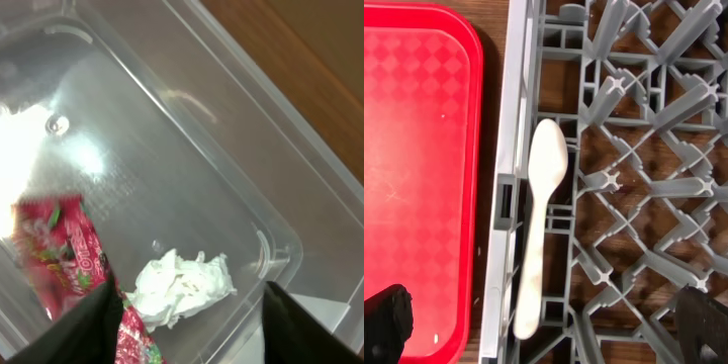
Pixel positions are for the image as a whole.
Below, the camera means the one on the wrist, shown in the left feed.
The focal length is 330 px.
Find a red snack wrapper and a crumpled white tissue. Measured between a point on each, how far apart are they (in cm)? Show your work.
Red snack wrapper: pixel (60, 253), depth: about 20.3 cm
Crumpled white tissue: pixel (181, 289), depth: about 20.8 cm
Difference in the image plane: about 7.9 cm
Depth difference = 20.8 - 20.3 = 0.5 cm
Straight-line distance = sqrt(difference in the image plane^2 + depth difference^2) = sqrt(7.9^2 + 0.5^2) = 7.9 cm
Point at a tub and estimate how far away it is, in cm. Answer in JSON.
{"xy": [273, 171], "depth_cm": 24.2}
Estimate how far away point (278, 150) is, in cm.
22.3
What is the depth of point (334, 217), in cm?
21.8
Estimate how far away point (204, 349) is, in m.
0.240
